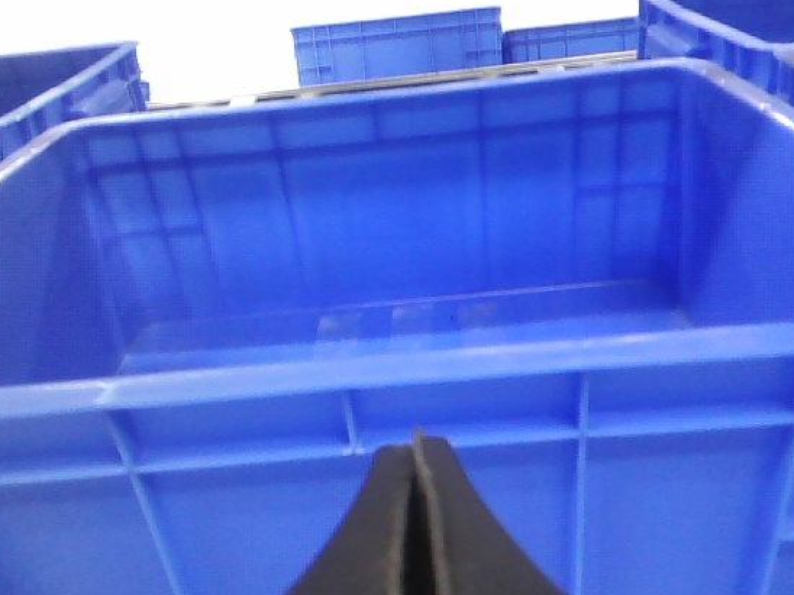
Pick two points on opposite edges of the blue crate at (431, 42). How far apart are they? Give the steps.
Actual span: about 39.3 cm
Edge pixels: (296, 57), (502, 35)
Span in pixels = sqrt((502 - 296)^2 + (57 - 35)^2) = 207 px
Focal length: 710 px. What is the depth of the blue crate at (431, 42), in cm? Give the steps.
Depth = focal length * actual span / span in pixels = 710 * 39.3 / 207 = 134.8 cm
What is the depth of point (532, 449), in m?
0.214
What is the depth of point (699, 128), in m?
0.435
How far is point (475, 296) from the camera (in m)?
0.526
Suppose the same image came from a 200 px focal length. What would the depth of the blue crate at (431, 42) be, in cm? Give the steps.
Depth = focal length * actual span / span in pixels = 200 * 39.3 / 207 = 38.0 cm
